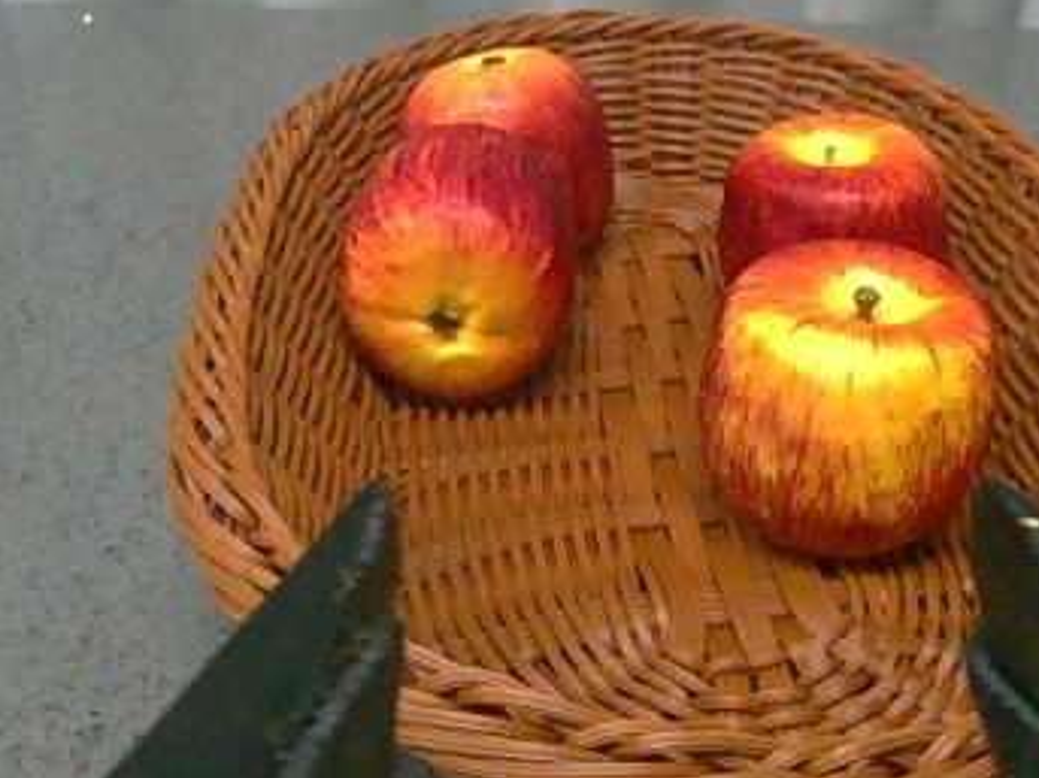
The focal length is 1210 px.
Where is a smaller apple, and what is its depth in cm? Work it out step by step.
Location: (834, 174)
Endpoints: (722, 202), (942, 180)
Size in the image = sqrt((942 - 722)**2 + (202 - 180)**2) = 221 px
Real size ~ 6.2 cm
Depth = focal length * real size / size in the image = 1210 * 6.2 / 221 = 33.9 cm
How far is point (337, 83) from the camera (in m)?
0.398
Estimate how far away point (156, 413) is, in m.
0.348
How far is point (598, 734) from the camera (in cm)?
17.7
